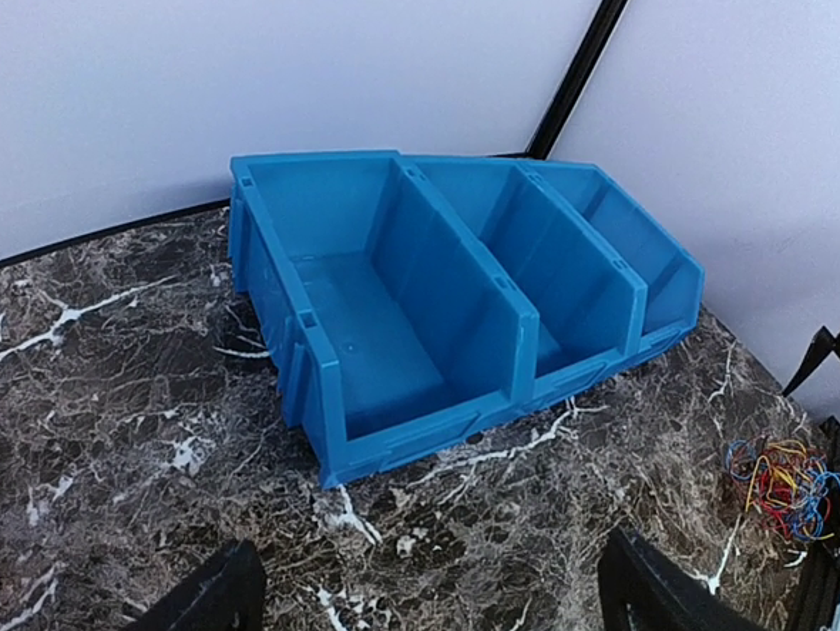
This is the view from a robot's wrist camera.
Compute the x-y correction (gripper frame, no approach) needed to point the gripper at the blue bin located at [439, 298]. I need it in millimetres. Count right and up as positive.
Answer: [9, -65]
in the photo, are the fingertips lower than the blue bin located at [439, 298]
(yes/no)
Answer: yes
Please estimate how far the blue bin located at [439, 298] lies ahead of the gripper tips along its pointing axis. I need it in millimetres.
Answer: 299
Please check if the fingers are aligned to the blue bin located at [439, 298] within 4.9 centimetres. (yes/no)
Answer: no
